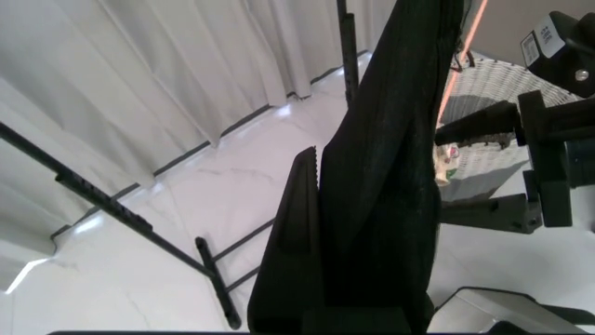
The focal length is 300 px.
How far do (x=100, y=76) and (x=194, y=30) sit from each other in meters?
0.41

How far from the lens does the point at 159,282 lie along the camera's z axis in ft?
4.01

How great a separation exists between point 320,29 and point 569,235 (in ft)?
4.24

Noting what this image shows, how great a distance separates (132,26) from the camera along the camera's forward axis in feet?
3.60

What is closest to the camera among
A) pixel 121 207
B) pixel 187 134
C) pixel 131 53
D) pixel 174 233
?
pixel 121 207

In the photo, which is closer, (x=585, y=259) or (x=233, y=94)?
(x=585, y=259)

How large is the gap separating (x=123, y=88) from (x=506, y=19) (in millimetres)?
1770

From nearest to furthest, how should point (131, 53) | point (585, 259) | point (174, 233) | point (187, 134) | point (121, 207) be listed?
1. point (121, 207)
2. point (585, 259)
3. point (131, 53)
4. point (174, 233)
5. point (187, 134)

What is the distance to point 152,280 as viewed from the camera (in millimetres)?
1233

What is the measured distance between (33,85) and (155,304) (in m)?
0.89

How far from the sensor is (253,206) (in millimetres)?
1343

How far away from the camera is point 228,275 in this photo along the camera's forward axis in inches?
46.46

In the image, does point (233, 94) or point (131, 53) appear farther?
point (233, 94)

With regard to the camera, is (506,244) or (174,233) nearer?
(506,244)

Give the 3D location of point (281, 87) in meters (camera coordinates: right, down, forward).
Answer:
(-0.067, -0.409, 1.540)

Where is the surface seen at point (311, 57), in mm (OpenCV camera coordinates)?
(91, -579, 1573)

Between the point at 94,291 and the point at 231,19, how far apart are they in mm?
1293

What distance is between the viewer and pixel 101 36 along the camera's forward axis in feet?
3.43

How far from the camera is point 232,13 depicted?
129.1 centimetres

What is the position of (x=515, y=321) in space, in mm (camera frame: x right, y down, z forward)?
(524, 363, 710)

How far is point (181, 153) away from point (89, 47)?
2.089 ft

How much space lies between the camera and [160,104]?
136.9 cm

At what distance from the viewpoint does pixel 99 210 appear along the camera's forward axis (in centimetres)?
148.7
